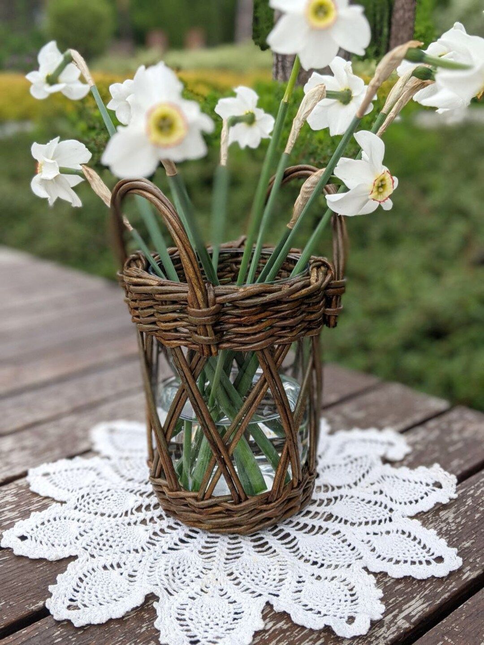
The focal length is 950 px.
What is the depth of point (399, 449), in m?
0.782
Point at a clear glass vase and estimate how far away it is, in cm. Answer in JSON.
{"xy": [253, 438], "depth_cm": 63.9}
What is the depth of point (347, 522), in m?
0.673
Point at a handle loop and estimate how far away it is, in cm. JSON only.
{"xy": [180, 245], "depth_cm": 56.8}
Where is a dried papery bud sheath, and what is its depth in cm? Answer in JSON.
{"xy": [384, 72], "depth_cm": 52.9}
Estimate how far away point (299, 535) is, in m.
0.657
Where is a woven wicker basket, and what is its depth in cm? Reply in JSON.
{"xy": [233, 329], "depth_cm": 58.2}
